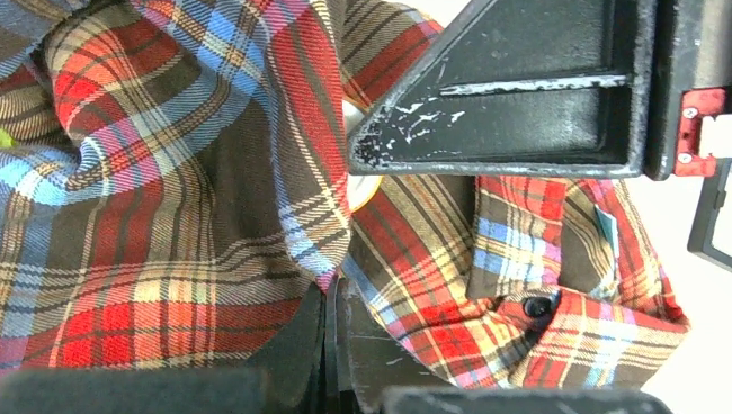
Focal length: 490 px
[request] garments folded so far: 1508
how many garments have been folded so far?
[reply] 1508 garments
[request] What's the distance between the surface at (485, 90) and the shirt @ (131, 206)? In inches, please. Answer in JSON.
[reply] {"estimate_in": 4}
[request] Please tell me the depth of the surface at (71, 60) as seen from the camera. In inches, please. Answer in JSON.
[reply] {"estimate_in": 5}
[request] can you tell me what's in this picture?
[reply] a close-up of crumpled red, blue, brown and cream plaid cloth with a dark button, with black gripper parts around it on a white background.
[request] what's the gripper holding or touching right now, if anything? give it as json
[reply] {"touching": "plaid fabric"}
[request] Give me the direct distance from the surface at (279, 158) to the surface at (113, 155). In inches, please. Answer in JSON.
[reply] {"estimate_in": 2}
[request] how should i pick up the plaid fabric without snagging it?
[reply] pinch a fold gently and lift slowly
